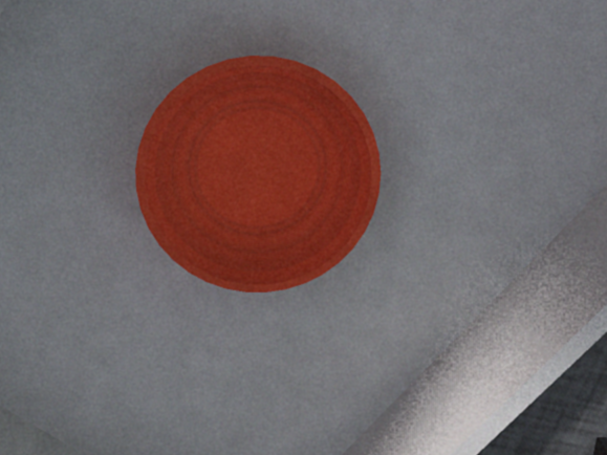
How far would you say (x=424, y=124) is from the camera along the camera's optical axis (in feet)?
0.779

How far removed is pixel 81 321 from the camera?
252mm

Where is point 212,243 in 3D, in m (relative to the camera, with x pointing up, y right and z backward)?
(-0.006, -0.033, -0.235)

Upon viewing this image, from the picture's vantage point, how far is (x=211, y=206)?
0.236 meters

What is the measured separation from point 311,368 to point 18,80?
0.510 ft

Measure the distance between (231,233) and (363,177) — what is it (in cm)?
5.2

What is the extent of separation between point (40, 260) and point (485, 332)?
17.1cm

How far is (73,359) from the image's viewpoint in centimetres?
25.7

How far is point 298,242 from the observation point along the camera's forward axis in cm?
23.9

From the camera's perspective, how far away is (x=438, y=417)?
0.247 meters

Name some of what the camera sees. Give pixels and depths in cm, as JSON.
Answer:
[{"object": "bowl", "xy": [258, 174], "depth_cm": 23.4}, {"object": "tray", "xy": [154, 369], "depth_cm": 26.2}]

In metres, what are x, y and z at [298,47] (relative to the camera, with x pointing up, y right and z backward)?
(0.061, -0.002, -0.224)

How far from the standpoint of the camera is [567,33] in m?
0.231

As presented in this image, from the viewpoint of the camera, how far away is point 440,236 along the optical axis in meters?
0.253
